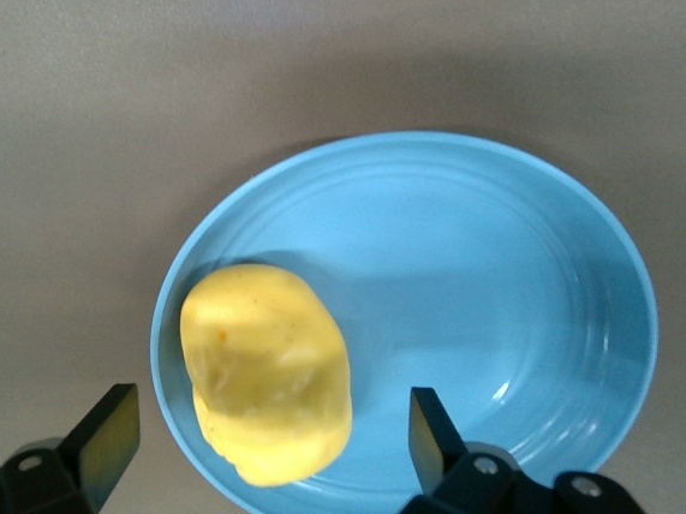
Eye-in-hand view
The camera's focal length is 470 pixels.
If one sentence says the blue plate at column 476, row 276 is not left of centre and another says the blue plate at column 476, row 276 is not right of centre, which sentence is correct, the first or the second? the first
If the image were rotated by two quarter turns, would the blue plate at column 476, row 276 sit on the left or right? left
